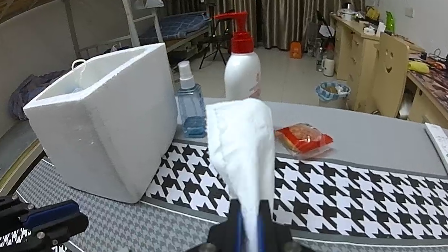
Query: If the arm picks up the red snack packet located at [304, 138] and sets it down on the blue spray bottle located at [190, 105], is its sideways motion in the image rightward?
Result: no
Query: If a sideways scanning beam hits the red snack packet located at [304, 138] after the blue spray bottle located at [190, 105], is it travelling toward the right or left?
Result: right
Query: In a right-to-left scan of the image, is the white foam box located at [111, 123] met before or after the midpoint?
Result: after
Query: Is a leftward sweep from the image centre the one that risks meeting the houndstooth table cover located at [338, 191]?
Result: no
